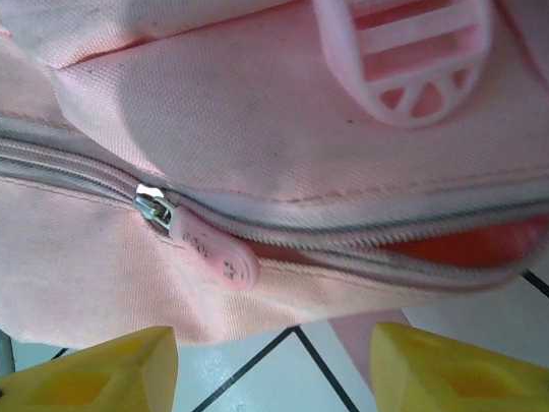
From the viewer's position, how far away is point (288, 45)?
90mm

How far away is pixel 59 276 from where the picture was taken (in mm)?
132

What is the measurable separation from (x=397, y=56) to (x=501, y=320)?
0.146 m

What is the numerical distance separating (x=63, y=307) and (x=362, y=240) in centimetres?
10.4

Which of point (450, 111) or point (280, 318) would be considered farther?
point (280, 318)

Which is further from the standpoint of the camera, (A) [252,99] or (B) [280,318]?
(B) [280,318]

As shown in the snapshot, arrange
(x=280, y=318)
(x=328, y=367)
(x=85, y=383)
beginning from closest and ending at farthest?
(x=85, y=383), (x=280, y=318), (x=328, y=367)

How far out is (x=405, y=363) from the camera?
2.84 inches

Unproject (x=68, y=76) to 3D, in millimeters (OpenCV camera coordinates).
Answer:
(-48, -30, 91)

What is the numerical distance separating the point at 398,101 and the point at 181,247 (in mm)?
69

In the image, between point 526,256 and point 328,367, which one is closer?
point 526,256

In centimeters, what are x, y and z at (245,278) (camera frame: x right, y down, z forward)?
(-0.7, 1.8, 10.1)

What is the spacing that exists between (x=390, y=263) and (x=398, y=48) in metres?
0.050

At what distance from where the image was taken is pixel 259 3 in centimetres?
8.6

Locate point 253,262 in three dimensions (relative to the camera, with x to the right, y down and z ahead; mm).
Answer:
(-5, 14, 101)

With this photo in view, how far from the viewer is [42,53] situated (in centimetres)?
9.0

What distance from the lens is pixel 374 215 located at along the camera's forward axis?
0.089 m

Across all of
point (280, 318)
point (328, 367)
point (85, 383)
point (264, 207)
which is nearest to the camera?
point (85, 383)

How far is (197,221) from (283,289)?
0.029 m

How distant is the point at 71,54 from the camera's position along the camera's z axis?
0.089 m

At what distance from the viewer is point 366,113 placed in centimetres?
8.8

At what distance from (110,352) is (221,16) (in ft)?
0.241

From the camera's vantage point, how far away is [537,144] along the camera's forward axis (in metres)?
0.088
